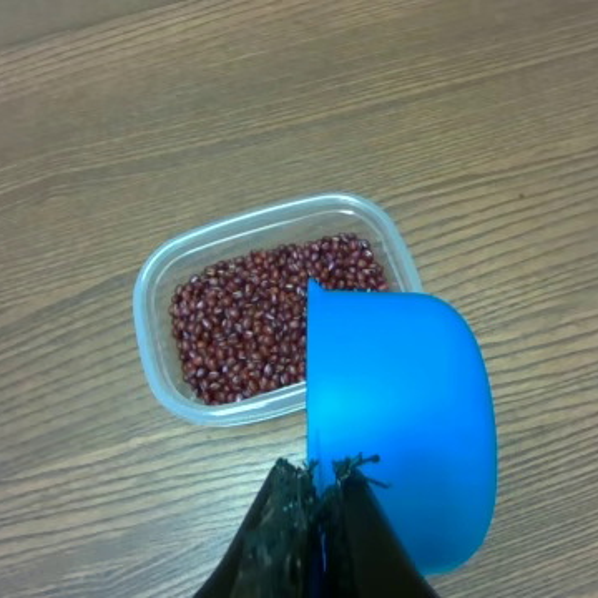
Operator: Does the bowl at column 296, row 221 appear on the left or right relative to the tool tip?
Robot: Left
Operator: Determine if the end effector, advanced 10 centimetres along its pointing direction, would still be short of the bowl at column 296, row 221. True or false?
Robot: True
